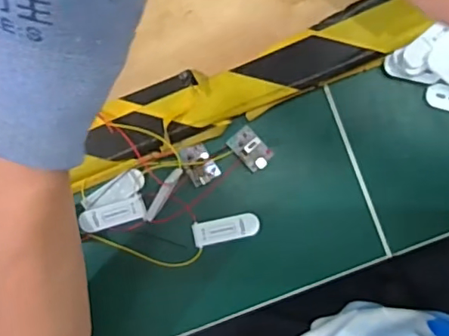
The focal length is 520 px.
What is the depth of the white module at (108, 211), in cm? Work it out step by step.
Endpoints: (79, 225), (145, 205)
Real span ≈ 6.0 cm
Span in pixels = √((145 - 79)² + (225 - 205)²) = 69 px
Distance = focal length × real span / span in pixels = 520 × 6.0 / 69 = 45.2 cm
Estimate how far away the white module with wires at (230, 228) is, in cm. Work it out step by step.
Endpoints: (193, 237), (260, 223)
Real span ≈ 6.0 cm
Span in pixels = √((260 - 193)² + (237 - 223)²) = 68 px
Distance = focal length × real span / span in pixels = 520 × 6.0 / 68 = 45.9 cm
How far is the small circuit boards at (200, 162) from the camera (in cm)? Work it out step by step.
Endpoints: (184, 148), (207, 183)
Real span ≈ 3.7 cm
Span in pixels = √((207 - 184)² + (183 - 148)²) = 42 px
Distance = focal length × real span / span in pixels = 520 × 3.7 / 42 = 45.8 cm
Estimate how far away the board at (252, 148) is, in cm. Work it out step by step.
Endpoints: (235, 132), (266, 167)
Real span ≈ 4.0 cm
Span in pixels = √((266 - 235)² + (167 - 132)²) = 47 px
Distance = focal length × real span / span in pixels = 520 × 4.0 / 47 = 44.3 cm
